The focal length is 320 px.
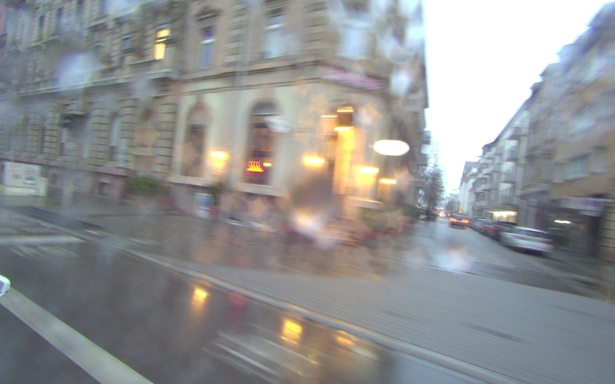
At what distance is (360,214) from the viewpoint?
38.8 ft

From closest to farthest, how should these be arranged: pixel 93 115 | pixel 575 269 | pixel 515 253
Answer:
pixel 575 269, pixel 515 253, pixel 93 115

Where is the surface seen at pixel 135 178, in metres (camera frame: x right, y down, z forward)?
(-7.97, -0.59, 14.83)

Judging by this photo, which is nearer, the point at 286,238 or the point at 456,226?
the point at 286,238

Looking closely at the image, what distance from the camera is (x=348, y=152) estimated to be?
13232mm

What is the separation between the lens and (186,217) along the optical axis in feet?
44.2

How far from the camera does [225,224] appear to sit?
1277 cm

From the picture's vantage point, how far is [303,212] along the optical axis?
10.3 m

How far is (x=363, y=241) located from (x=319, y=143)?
386 cm

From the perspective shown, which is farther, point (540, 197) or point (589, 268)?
point (540, 197)

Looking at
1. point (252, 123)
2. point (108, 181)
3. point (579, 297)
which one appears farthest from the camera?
point (108, 181)

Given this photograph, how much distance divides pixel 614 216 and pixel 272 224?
1828cm

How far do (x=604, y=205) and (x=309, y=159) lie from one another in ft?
57.9

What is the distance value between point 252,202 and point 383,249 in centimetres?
543

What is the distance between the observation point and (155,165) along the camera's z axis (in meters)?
19.1

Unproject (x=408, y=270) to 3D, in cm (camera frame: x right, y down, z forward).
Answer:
(281, 209, 874)

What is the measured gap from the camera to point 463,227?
39214 millimetres

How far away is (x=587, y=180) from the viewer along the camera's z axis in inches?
808

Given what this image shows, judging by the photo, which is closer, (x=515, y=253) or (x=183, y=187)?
(x=183, y=187)

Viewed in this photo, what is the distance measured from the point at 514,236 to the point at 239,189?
1646cm

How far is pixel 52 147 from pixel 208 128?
16308mm

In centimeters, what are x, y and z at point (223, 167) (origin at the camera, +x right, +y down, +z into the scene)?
(-364, -100, 1384)

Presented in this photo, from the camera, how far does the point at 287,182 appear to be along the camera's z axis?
12.1m
